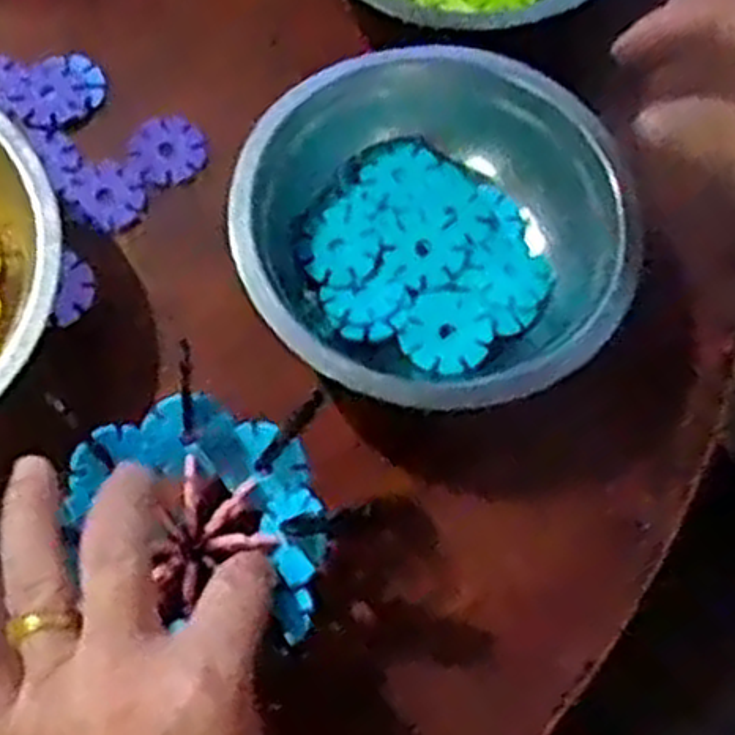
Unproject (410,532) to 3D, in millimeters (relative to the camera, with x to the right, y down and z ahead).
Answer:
(15, 59, 416)

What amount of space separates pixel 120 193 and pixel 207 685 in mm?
220

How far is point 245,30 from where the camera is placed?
0.499 m

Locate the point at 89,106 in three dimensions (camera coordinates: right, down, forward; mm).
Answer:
(-116, -108, 468)

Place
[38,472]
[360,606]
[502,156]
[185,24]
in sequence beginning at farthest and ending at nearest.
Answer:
1. [185,24]
2. [502,156]
3. [360,606]
4. [38,472]

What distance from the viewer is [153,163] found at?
0.461 meters

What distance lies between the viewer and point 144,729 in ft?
0.990

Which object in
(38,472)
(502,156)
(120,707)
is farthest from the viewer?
(502,156)

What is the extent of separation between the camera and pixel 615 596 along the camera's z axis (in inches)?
16.47

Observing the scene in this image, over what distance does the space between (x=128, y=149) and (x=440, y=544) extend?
0.662 feet

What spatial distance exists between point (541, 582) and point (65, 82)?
0.274m

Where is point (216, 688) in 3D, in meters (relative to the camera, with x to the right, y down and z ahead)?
(-0.041, 0.087, 0.313)

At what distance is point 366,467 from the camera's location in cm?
42.6

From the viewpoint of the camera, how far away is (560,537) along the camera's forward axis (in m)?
0.427

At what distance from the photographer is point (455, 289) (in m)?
0.441

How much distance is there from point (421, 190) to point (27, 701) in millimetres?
244

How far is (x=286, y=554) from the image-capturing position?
378mm

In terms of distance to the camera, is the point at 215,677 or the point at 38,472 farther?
the point at 38,472

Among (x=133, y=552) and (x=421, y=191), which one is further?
(x=421, y=191)

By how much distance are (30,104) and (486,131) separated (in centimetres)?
18.6

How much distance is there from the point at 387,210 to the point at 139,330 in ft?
0.351

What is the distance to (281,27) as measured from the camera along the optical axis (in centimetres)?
49.7

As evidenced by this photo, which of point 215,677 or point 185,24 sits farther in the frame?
point 185,24
